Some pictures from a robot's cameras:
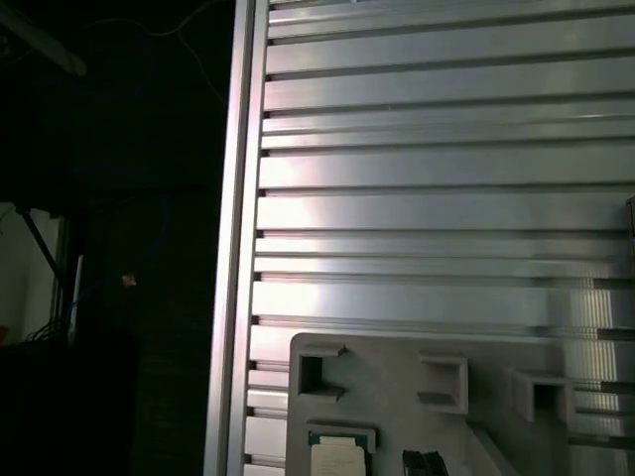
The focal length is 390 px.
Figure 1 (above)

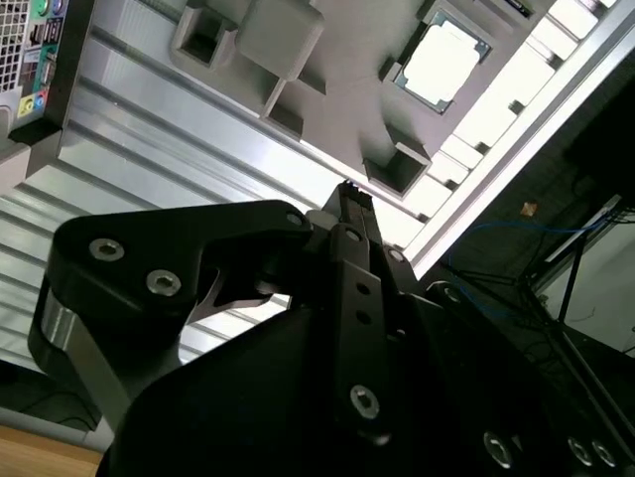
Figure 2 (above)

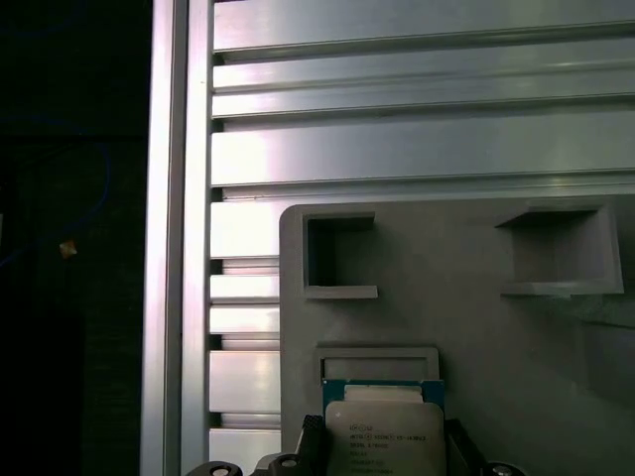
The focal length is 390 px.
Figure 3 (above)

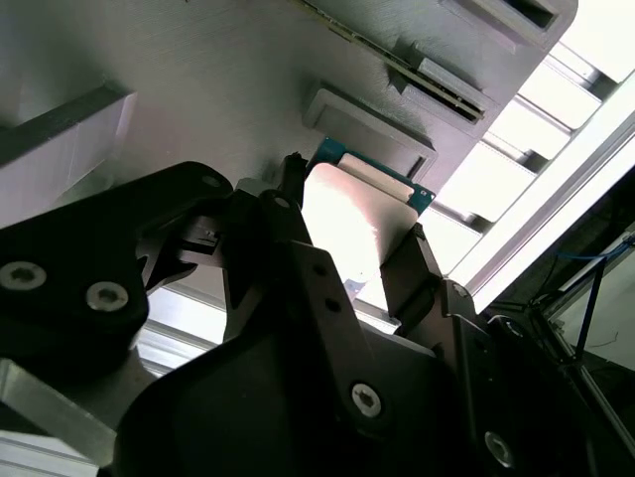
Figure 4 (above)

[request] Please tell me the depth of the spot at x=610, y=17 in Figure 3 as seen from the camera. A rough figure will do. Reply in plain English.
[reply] Depth: 20 cm.
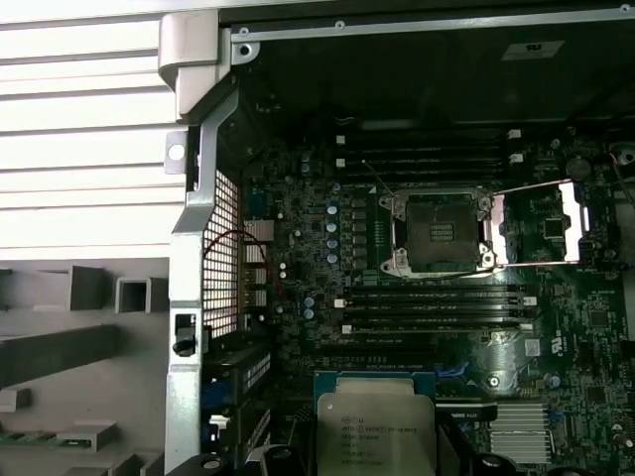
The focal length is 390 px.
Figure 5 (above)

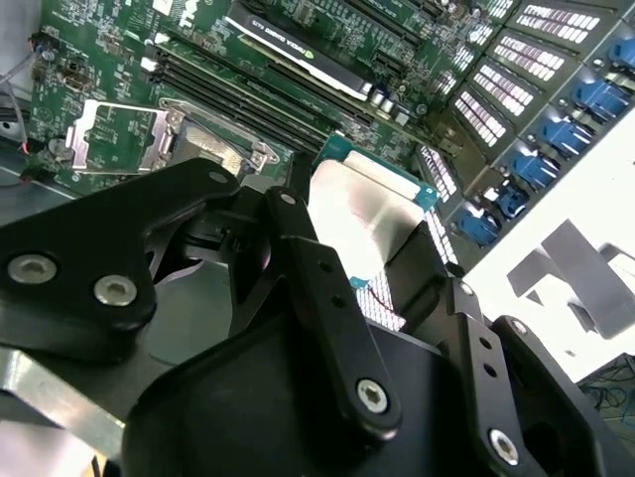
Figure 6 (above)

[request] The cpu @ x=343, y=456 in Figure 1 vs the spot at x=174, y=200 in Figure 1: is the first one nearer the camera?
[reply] yes
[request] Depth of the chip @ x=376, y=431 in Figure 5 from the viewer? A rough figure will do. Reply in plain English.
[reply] Somewhere near 14 cm.
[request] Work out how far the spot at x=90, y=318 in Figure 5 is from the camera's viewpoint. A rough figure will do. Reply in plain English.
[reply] 34 cm from the camera.
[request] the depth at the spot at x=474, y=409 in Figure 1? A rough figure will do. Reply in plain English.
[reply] It's about 30 cm away.
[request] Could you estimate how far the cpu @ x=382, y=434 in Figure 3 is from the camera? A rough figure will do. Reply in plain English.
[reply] Depth: 14 cm.
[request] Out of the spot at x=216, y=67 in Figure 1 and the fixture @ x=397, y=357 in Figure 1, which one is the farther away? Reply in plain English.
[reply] The spot at x=216, y=67 in Figure 1 is more distant.
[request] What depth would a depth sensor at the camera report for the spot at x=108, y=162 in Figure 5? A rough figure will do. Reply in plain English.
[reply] Approximately 35 cm.
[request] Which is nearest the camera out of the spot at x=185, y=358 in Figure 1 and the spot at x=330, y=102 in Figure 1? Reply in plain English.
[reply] It looks like the spot at x=330, y=102 in Figure 1 is nearer.
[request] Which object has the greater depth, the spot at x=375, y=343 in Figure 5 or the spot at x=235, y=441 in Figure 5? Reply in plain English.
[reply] The spot at x=375, y=343 in Figure 5 is deeper.
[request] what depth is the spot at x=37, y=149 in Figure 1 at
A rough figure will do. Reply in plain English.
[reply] The camera is 133 cm from the spot at x=37, y=149 in Figure 1.
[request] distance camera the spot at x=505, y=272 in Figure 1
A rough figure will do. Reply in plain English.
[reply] Depth: 32 cm.
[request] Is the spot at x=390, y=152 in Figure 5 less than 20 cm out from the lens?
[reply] no
